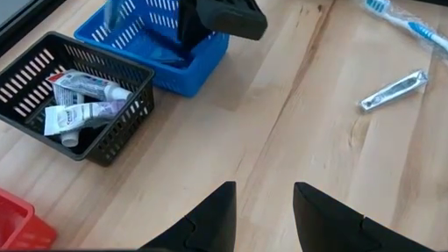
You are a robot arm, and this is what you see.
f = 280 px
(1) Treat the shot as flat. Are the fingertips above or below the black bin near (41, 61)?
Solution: Below
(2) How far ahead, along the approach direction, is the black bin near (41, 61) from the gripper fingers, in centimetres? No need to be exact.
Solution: 24
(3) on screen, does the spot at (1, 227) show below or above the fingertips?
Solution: Below
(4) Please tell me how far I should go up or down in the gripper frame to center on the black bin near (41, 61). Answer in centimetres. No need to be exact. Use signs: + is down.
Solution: -4
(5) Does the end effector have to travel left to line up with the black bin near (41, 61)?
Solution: Yes
